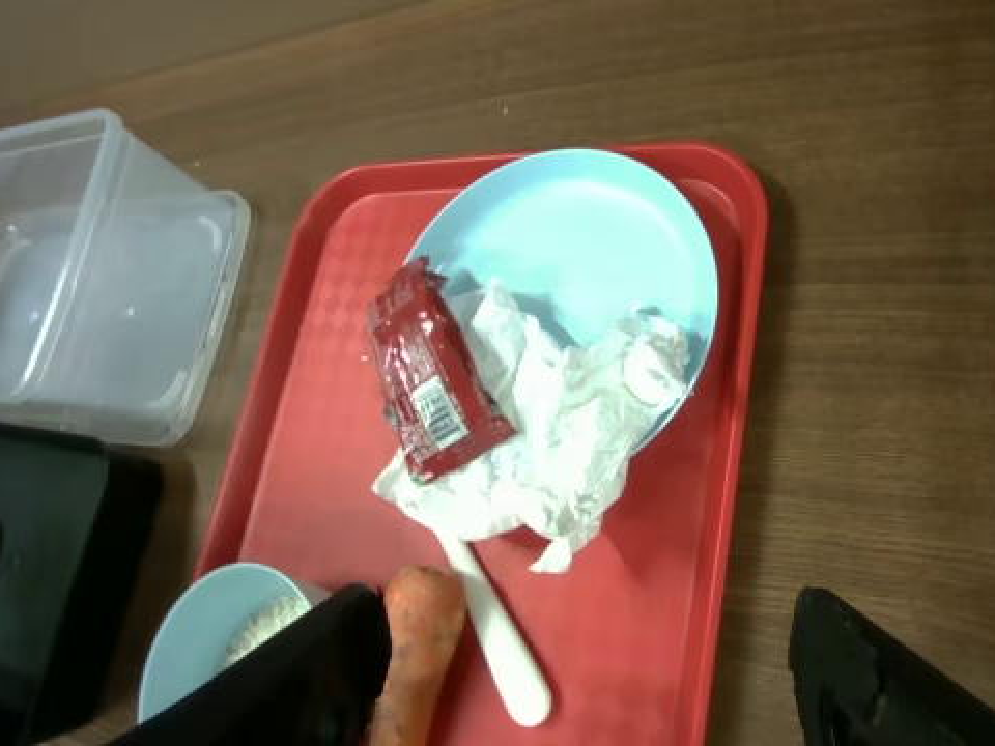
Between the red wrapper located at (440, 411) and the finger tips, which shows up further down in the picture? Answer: The finger tips.
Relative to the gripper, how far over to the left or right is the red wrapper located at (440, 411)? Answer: Left: 7.0 cm.
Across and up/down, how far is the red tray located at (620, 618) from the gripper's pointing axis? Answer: Right: 1.6 cm, down: 15.6 cm.
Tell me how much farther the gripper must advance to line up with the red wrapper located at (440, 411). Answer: 21.2 cm.
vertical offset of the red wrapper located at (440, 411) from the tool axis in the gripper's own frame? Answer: Down: 8.0 cm.
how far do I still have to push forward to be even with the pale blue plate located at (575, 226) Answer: 29.5 cm.
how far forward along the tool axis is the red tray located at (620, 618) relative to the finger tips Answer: 15.8 cm.
